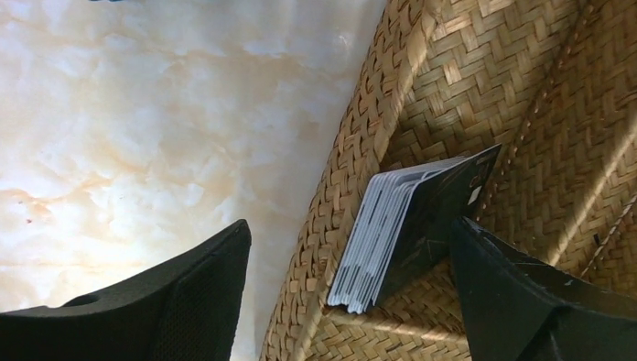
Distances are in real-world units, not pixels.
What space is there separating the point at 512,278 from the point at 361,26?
120mm

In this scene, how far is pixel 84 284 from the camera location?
0.21 m

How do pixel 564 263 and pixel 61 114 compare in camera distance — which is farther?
pixel 564 263

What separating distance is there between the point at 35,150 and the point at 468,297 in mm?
187

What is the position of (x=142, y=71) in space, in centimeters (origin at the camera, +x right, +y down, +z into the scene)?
(-7.3, -4.5, 17.0)

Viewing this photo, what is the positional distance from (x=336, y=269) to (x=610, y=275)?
6.12 inches

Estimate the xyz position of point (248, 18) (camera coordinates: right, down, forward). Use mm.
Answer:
(-28, -66, 163)

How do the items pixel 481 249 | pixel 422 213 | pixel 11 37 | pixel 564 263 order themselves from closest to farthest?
pixel 481 249
pixel 422 213
pixel 11 37
pixel 564 263

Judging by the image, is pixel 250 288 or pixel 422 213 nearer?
pixel 422 213

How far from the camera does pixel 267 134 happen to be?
0.18m

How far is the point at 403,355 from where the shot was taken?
24.1 cm

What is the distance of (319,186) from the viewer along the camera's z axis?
6.92 inches

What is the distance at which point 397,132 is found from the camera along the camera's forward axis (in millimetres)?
176

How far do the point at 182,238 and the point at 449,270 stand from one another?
13.2 centimetres

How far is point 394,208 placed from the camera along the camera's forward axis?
0.13 m

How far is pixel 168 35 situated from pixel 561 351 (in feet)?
0.55

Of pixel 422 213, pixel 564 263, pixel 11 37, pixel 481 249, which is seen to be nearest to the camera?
pixel 481 249

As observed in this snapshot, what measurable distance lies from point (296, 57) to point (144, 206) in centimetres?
10.1

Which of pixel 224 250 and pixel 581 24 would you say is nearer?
pixel 224 250

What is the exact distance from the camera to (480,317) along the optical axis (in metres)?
0.11

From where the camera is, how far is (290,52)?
0.17m

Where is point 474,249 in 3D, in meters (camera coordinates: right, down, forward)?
(0.048, 0.021, 0.117)

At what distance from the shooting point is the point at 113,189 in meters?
0.19
